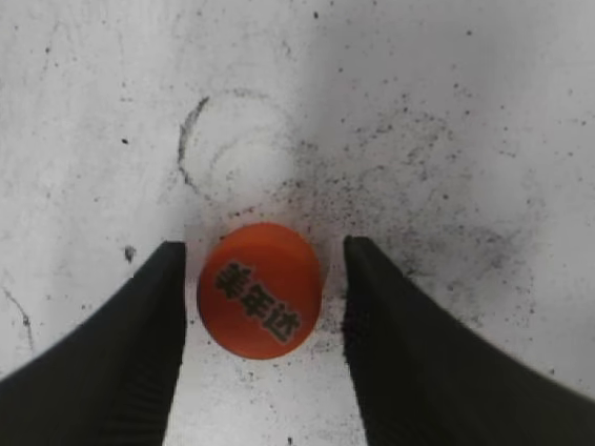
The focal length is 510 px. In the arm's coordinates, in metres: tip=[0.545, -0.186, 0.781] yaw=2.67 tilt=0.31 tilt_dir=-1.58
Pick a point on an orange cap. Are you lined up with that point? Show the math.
Orange cap: pixel (259, 291)
Spot straight below the gripper: (265, 282)
Offset right in the image ≈ -0.001 m
Offset up in the image ≈ 0.000 m
Image right, in the arm's axes = (cos(yaw), sin(yaw)) = (cos(2.67), sin(2.67)) = (-0.891, 0.454)
Image up, in the arm's axes = (-sin(yaw), cos(yaw)) = (-0.454, -0.891)
Move = offset right * image right + offset up * image up = -0.001 * (-0.891, 0.454) + 0.000 * (-0.454, -0.891) = (0.001, 0.000) m
Target = tip + move = (0.545, -0.186) + (0.001, 0.000) = (0.546, -0.186) m
Length of the move = sqrt(0.001^2 + 0.000^2) = 0.001 m
Lined up (within 0.02 m)? 0.001 < 0.02, so yes
